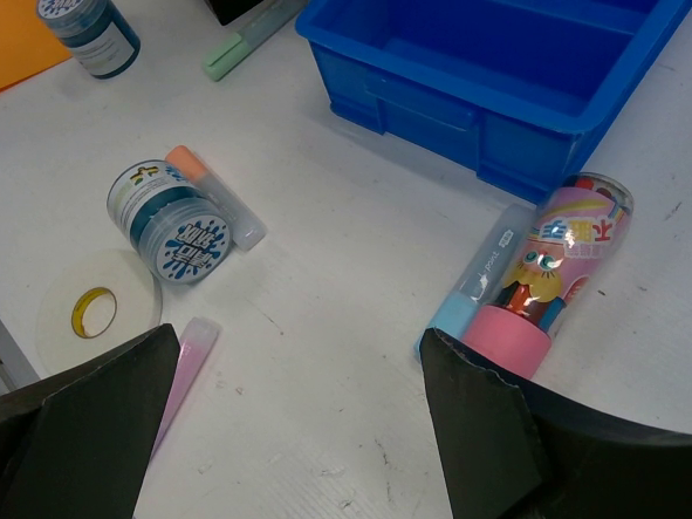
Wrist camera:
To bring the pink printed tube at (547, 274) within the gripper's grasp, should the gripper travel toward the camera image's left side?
No.
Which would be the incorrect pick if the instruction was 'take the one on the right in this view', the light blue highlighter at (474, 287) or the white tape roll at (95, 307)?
The white tape roll.
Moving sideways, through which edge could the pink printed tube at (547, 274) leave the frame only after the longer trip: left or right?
Left.
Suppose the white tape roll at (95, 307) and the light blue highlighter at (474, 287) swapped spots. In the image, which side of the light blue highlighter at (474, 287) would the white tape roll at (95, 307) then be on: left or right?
Right.
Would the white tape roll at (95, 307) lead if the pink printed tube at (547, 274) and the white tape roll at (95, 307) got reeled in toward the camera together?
No.
